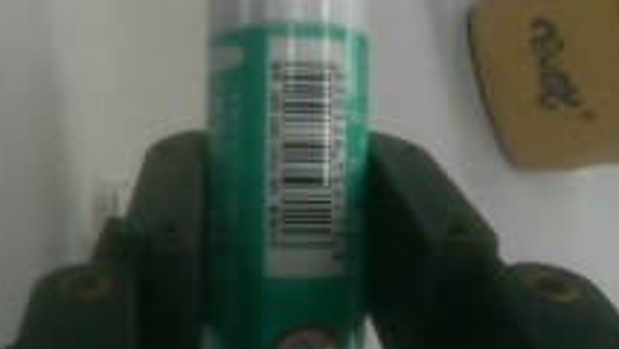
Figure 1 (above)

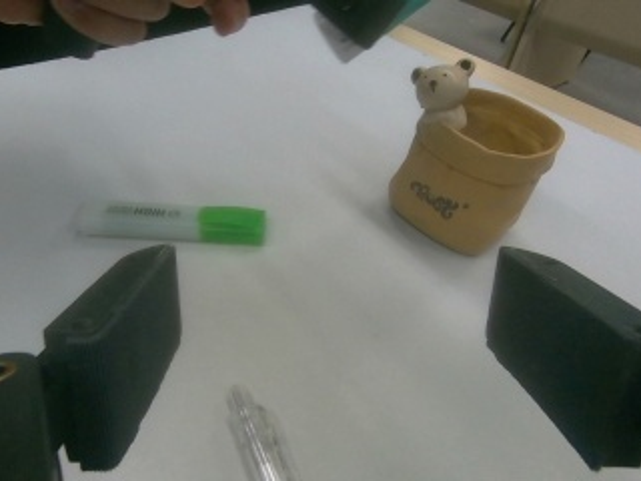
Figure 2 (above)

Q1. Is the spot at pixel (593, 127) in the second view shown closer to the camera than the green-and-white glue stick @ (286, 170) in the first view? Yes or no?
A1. No.

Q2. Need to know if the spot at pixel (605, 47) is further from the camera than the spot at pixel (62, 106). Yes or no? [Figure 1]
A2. Yes.

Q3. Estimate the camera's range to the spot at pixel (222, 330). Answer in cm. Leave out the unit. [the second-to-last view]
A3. 7.6

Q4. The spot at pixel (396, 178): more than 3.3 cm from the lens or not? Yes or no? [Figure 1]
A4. Yes.

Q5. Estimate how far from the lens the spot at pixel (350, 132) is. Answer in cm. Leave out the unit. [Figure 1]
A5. 7.9

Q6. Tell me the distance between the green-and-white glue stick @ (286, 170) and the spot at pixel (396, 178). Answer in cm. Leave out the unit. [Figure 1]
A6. 1.3

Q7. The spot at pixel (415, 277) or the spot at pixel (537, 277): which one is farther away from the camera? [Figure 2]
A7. spot at pixel (415, 277)

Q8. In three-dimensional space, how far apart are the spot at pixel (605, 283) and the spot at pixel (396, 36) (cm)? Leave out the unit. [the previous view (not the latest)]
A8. 14.8

